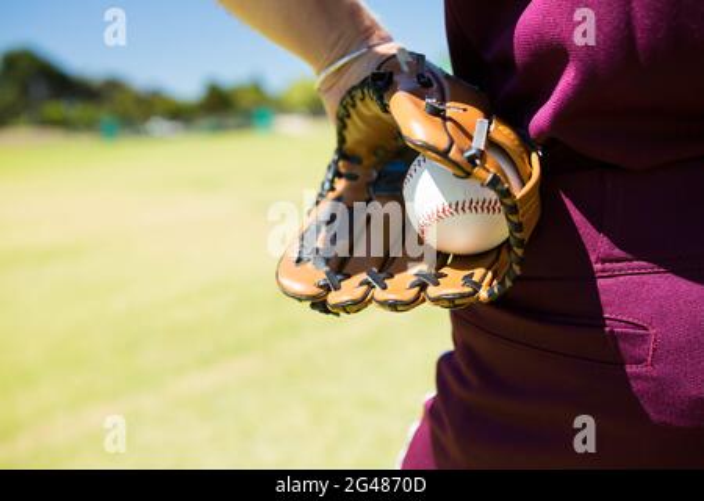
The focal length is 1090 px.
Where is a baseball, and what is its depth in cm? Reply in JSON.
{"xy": [452, 210], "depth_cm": 68.5}
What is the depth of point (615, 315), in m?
0.65
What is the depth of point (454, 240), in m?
0.70
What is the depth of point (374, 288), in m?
0.72
